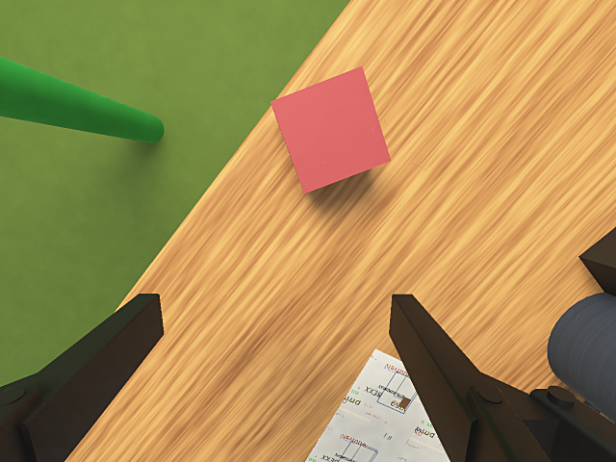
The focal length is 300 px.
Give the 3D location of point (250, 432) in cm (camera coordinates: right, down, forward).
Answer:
(-4.9, 17.2, 25.7)

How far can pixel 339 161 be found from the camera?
0.165 meters

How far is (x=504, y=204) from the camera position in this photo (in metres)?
0.227

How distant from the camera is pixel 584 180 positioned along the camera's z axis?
226 millimetres

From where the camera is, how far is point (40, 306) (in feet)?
3.539

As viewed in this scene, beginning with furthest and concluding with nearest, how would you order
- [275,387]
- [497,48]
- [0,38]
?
1. [0,38]
2. [275,387]
3. [497,48]

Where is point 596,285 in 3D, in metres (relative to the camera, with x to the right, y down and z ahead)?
(0.233, 0.044, 0.244)

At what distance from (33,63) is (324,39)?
1184mm

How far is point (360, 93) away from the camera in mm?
158

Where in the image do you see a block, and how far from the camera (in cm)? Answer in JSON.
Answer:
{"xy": [331, 130], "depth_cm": 16.1}

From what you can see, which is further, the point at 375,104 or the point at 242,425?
the point at 242,425

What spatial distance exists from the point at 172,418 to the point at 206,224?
16.8cm

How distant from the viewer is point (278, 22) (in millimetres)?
931

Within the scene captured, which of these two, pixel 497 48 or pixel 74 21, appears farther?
pixel 74 21

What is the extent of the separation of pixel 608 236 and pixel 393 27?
0.742 feet

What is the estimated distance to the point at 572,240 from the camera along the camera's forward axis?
235mm

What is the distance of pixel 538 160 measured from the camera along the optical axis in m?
0.221

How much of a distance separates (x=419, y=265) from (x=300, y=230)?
3.77 inches
